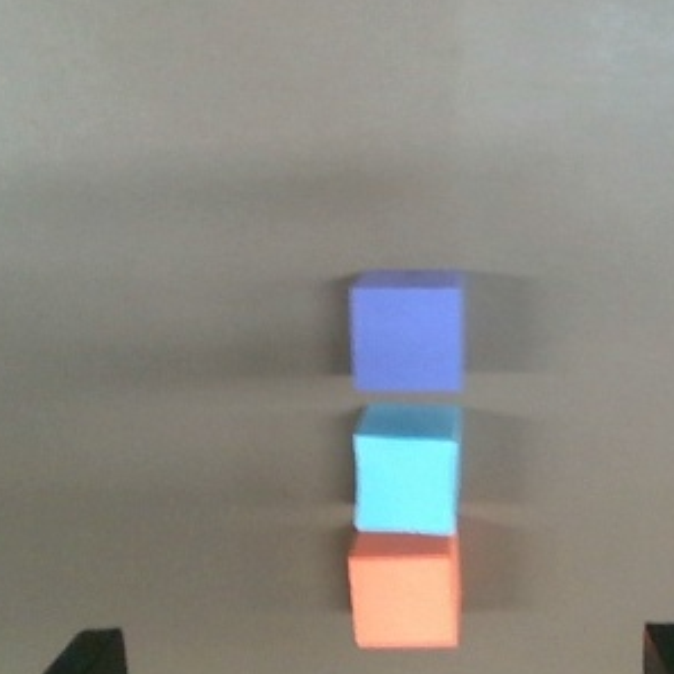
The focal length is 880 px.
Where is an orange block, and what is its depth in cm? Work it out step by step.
Pixel: (405, 593)
Opposite edges: (404, 534), (404, 647)
Size in the image = 647 − 534 = 113 px
Actual size ≈ 6.9 cm
Depth = focal length × actual size / size in the image = 880 × 6.9 / 113 = 53.7 cm
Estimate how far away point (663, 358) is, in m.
0.539
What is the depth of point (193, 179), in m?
0.529
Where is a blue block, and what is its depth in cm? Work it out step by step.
Pixel: (405, 442)
Opposite edges: (404, 531), (408, 405)
Size in the image = √((408 − 404)² + (531 − 405)²) = 126 px
Actual size ≈ 7.7 cm
Depth = focal length × actual size / size in the image = 880 × 7.7 / 126 = 53.8 cm
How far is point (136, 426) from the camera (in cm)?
57.2
